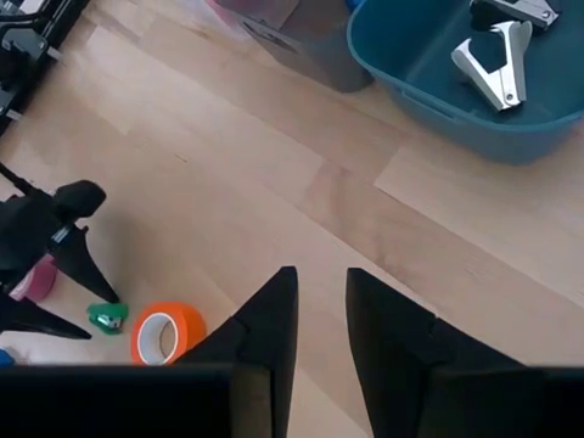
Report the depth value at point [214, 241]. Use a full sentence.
From the viewpoint of this photo, point [214, 241] is 35.4 centimetres away.
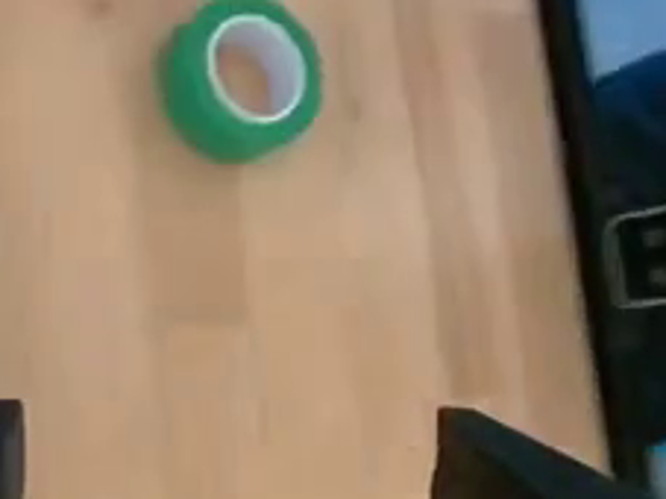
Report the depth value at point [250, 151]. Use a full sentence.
From the viewpoint of this photo, point [250, 151] is 37.0 centimetres away.
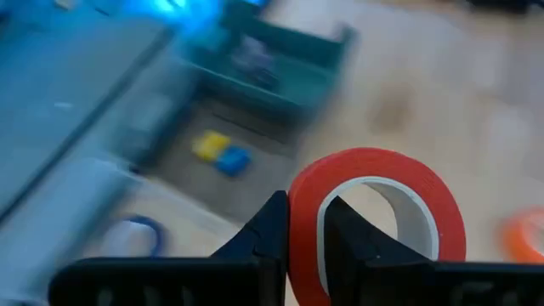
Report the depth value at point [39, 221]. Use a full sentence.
From the viewpoint of this photo, point [39, 221] is 26.6 centimetres away.
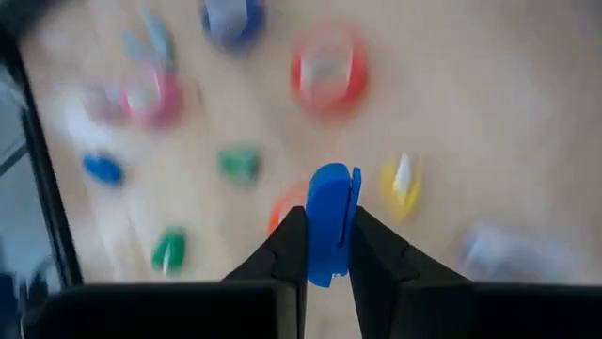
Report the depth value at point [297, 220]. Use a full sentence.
From the viewpoint of this photo, point [297, 220] is 9.2 centimetres away.
